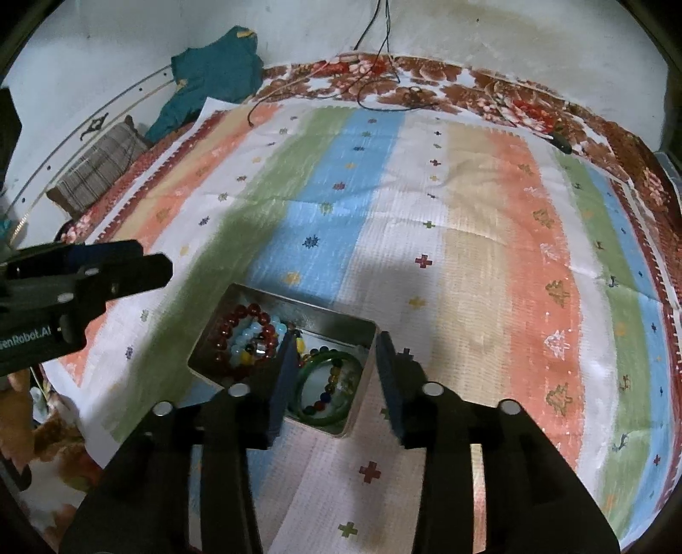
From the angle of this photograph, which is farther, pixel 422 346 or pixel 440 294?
pixel 440 294

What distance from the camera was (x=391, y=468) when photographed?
17.4cm

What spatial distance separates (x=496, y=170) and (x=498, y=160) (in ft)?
0.146

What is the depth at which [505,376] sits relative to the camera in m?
0.209

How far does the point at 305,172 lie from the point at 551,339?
431 millimetres

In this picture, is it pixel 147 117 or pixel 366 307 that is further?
pixel 147 117

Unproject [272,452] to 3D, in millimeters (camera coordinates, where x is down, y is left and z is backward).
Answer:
(155, 61, -192)

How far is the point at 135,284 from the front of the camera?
0.309ft

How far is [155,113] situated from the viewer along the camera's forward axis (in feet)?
2.329

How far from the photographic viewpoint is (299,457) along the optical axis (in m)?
0.188

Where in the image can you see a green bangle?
[328, 392]

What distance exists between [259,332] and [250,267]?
0.298 feet

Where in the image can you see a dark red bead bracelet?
(230, 333)

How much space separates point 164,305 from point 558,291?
19.99 inches

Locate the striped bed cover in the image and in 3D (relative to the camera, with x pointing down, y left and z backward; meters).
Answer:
[469,264], at (-0.016, -0.151, -0.281)

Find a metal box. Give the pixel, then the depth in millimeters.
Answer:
(334, 317), 209 millimeters

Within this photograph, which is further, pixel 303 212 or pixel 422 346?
pixel 303 212

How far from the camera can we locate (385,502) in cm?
15.5

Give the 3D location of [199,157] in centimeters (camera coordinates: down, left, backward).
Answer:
(-28.6, 33.4, -50.7)

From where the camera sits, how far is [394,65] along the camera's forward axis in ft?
2.123

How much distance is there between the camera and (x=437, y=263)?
28.8cm
